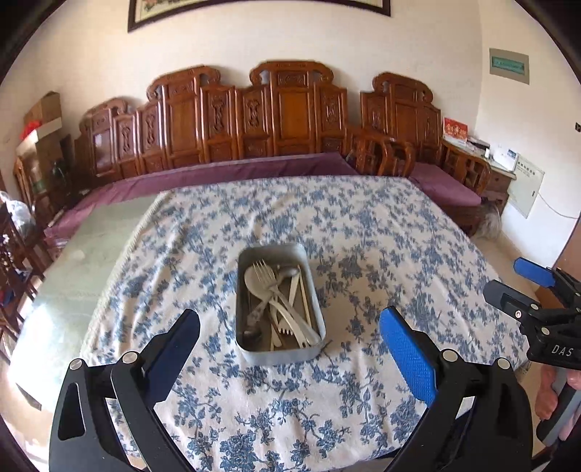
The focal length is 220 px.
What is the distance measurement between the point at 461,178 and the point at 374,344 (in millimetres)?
1474

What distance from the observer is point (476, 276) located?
1.348 ft

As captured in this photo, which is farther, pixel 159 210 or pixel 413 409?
pixel 159 210

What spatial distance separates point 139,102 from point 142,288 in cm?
145.9

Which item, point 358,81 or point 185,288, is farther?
point 358,81

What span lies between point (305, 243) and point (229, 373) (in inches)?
12.63

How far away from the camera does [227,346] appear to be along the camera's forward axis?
1.040ft

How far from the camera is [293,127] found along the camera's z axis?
125.1cm

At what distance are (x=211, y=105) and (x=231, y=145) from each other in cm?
30.5

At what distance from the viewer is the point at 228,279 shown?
16.70 inches

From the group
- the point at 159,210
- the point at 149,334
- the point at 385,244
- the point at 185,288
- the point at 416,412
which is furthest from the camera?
the point at 159,210

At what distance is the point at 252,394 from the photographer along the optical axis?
257 mm

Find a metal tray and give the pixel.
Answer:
[244,290]

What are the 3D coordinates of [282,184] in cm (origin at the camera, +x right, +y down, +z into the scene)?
(-2.6, -21.3, 74.0)

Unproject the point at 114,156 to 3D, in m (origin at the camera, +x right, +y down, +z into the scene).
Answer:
(-1.275, -0.659, 1.152)

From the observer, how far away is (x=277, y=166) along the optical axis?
117.2 centimetres

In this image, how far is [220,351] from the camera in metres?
0.309

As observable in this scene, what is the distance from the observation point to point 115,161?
1.170 m
